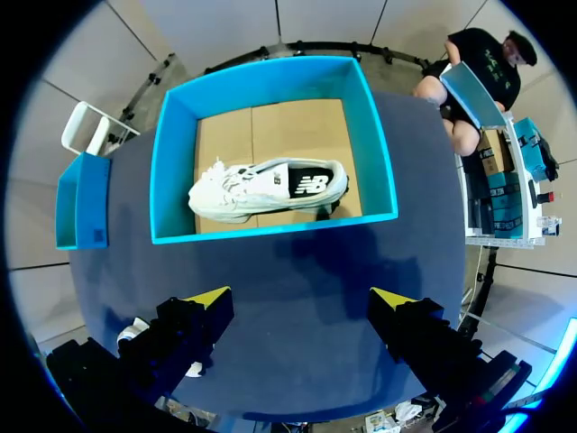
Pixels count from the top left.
Query: The shoebox at (270,231) — depth? No need to be exact.
Result: 9 inches.
Query: Between the shoebox at (270,231) and the point at (295,148), how far is it? No need to be exact.
Result: 9 inches.
Query: I'm trying to tell which is farther from the camera, the point at (426,168) or the point at (328,164).
Result: The point at (426,168).
Query: At what distance from the camera does the point at (295,148) appear? No need to be exact.
Result: 15 inches.
Query: is the camera less than 10 inches away from the point at (442,157)
Result: Nope.
